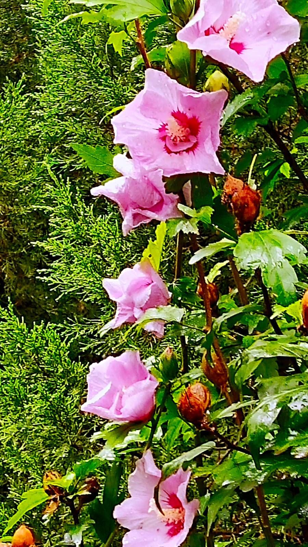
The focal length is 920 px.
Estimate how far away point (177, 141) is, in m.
0.652
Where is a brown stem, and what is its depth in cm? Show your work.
Position in the image: (177, 277)
Edges: (179, 232), (185, 373)
Span in the image = √((185 − 179)² + (373 − 232)²) = 141 px
Actual span ≈ 11.2 cm
Depth = focal length × actual span / span in the image = 920 × 11.2 / 141 = 73.1 cm
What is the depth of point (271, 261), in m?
0.653
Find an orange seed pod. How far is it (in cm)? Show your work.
Position in the image: (194, 402)
Edges: (188, 421), (201, 383)
Span in the image = √((201 − 188)² + (421 − 383)²) = 40 px
Actual span ≈ 3.0 cm
Depth = focal length × actual span / span in the image = 920 × 3.0 / 40 = 69.0 cm
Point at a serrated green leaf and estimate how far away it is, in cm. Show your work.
Position in the image: (184, 459)
Edges: (161, 473), (213, 442)
Span in the image = √((213 − 161)² + (473 − 442)²) = 61 px
Actual span ≈ 4.4 cm
Depth = focal length × actual span / span in the image = 920 × 4.4 / 61 = 66.4 cm
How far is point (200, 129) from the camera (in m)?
0.654
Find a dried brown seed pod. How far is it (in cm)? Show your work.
Position in the image: (242, 202)
Edges: (230, 175), (250, 226)
Span in the image = √((250 − 230)² + (226 − 175)²) = 55 px
Actual span ≈ 4.1 cm
Depth = focal length × actual span / span in the image = 920 × 4.1 / 55 = 68.6 cm
